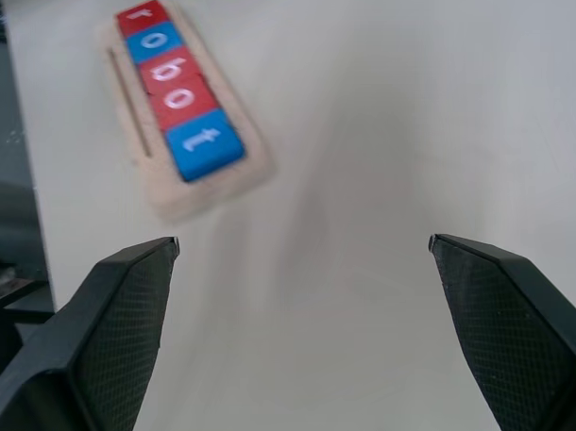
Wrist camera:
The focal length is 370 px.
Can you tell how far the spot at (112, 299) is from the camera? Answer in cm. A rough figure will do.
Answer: 6 cm
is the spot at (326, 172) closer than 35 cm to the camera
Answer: yes
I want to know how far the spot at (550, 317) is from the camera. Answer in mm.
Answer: 61 mm
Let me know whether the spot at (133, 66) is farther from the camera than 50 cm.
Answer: no
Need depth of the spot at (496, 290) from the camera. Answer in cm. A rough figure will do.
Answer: 7 cm
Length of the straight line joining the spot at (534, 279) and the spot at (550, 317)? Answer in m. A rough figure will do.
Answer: 0.01 m
